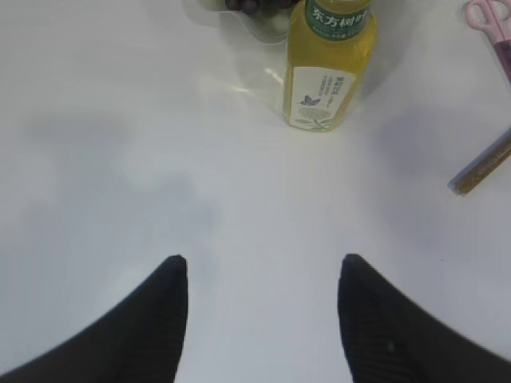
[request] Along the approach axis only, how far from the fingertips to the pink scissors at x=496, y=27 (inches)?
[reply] About 13.0 in
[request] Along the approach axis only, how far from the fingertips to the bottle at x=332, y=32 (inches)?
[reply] About 6.1 in
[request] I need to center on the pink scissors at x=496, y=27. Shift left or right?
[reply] Right
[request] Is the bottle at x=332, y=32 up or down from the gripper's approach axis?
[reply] Up
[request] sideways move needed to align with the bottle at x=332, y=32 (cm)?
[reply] 4.3 cm to the right
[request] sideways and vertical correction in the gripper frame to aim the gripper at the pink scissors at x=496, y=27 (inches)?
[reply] 9.4 in to the right, 2.9 in up
